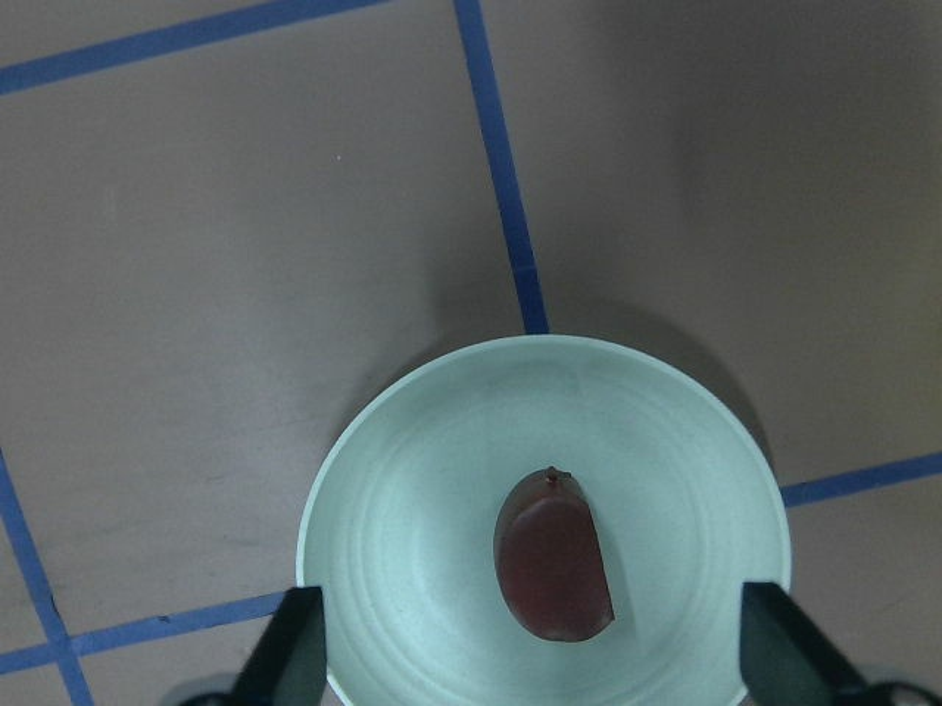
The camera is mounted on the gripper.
Input: For the next grasp on the green plate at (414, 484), shift left or shift right?
Output: Relative to my fingers, the green plate is on my left.
Input: how far do I still have to push forward to be even with the green plate
A rough figure will do.
Output: The remaining forward travel before the fingers are even with the green plate is 13 centimetres.
